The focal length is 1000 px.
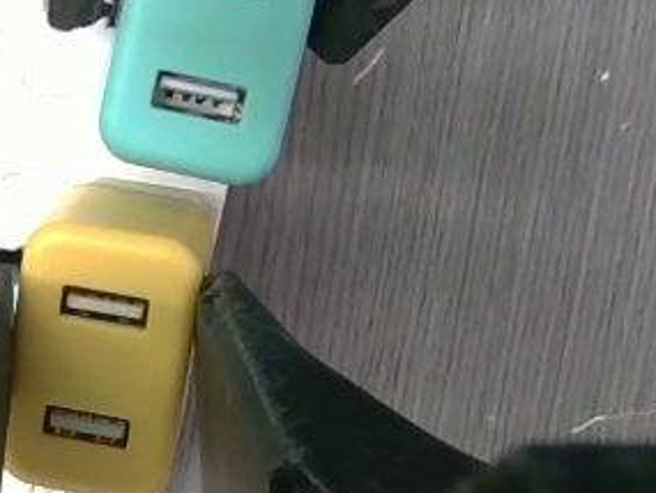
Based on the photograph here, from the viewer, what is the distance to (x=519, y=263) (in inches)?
9.09

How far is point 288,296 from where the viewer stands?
22.2 centimetres

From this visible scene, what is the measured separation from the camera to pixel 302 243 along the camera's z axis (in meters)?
0.220

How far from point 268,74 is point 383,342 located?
10.7 cm

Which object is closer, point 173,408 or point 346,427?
point 346,427

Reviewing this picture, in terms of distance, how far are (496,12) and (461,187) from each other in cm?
3.8

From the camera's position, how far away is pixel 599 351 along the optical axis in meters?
0.239

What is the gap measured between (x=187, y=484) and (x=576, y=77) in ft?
0.403

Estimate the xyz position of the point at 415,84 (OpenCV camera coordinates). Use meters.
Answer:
(0.018, -0.035, 0.217)

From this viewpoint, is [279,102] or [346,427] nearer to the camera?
[346,427]

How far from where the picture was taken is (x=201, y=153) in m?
0.133

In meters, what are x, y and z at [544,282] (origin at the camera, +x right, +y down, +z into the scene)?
(0.046, 0.007, 0.233)

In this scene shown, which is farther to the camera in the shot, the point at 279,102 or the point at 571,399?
the point at 571,399

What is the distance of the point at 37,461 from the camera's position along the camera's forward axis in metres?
0.141

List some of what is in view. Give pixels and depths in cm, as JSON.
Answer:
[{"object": "yellow plug", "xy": [95, 365], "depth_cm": 13.9}]

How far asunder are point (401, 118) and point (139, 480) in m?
0.105

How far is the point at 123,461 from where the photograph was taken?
14.2cm

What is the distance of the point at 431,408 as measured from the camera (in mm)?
234
